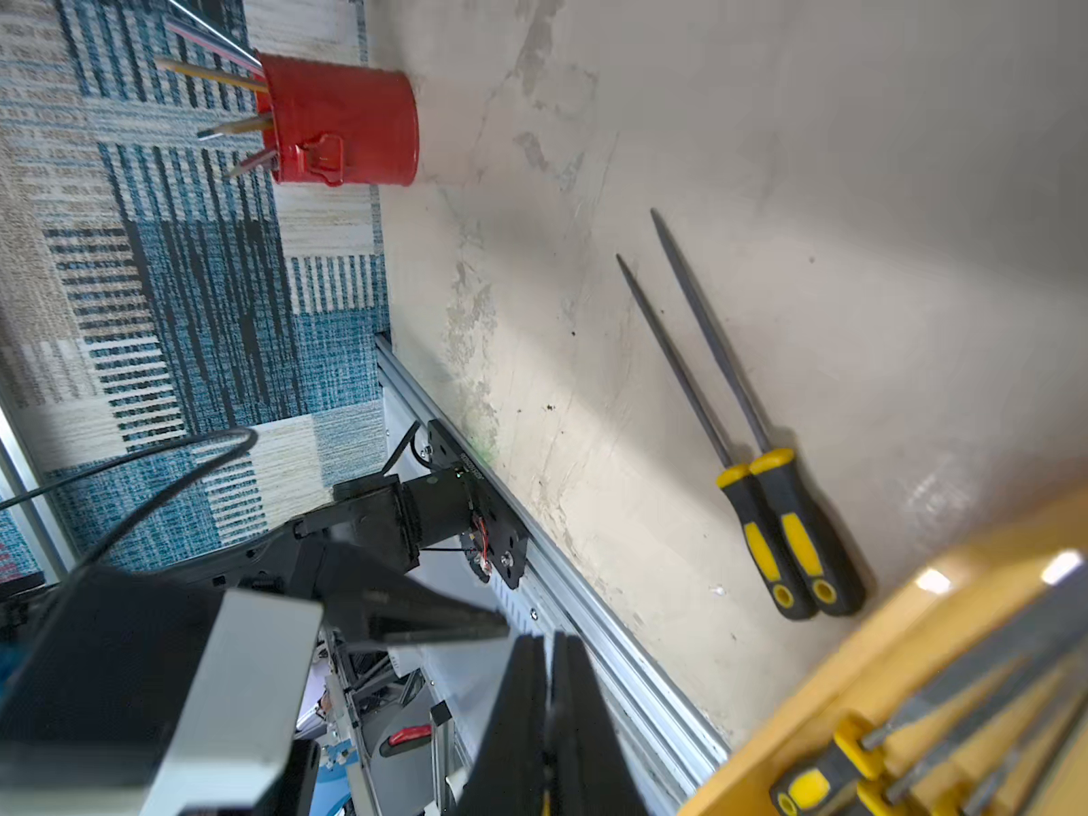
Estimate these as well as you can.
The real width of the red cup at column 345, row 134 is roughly 0.116 m.
